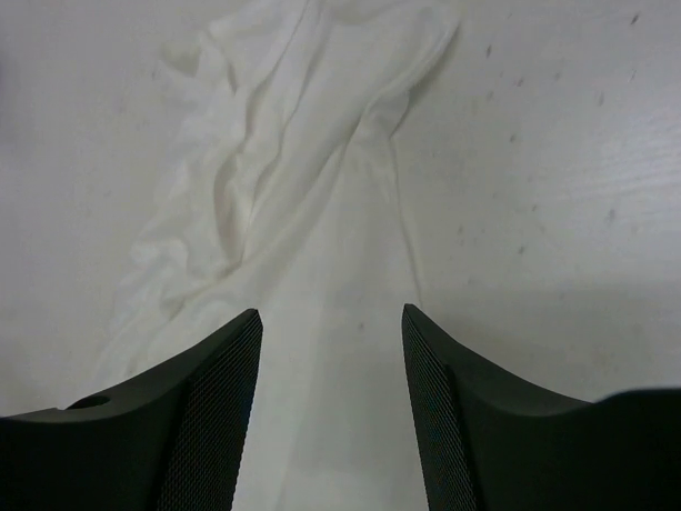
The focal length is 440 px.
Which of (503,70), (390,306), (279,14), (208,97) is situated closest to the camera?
(503,70)

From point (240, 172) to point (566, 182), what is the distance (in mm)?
178

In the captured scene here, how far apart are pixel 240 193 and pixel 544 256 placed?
173 mm

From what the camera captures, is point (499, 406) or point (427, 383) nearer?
point (499, 406)

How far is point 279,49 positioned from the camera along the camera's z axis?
0.818 feet

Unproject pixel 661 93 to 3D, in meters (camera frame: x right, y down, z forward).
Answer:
(0.116, -0.058, 0.155)

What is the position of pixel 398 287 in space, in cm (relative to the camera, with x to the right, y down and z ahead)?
(2.8, 1.5, 21.0)

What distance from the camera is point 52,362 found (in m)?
0.387

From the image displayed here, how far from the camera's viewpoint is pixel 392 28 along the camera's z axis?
0.694 feet

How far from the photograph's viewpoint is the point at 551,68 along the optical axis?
0.175 m

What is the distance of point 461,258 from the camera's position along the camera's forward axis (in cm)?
19.4

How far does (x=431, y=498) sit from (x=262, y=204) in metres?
0.187

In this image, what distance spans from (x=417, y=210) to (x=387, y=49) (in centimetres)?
8.1

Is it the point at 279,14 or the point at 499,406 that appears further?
the point at 279,14

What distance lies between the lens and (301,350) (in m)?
0.241

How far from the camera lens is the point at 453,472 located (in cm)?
8.2

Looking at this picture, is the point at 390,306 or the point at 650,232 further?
the point at 390,306

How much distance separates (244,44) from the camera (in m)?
0.264

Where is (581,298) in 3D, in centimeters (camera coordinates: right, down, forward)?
(9.5, 1.7, 16.9)

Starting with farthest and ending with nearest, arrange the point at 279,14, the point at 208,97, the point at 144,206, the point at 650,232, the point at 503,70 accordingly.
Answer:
the point at 144,206, the point at 208,97, the point at 279,14, the point at 503,70, the point at 650,232

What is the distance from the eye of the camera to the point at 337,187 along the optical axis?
229 millimetres

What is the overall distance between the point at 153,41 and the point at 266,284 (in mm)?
199

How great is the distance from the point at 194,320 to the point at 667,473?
283mm
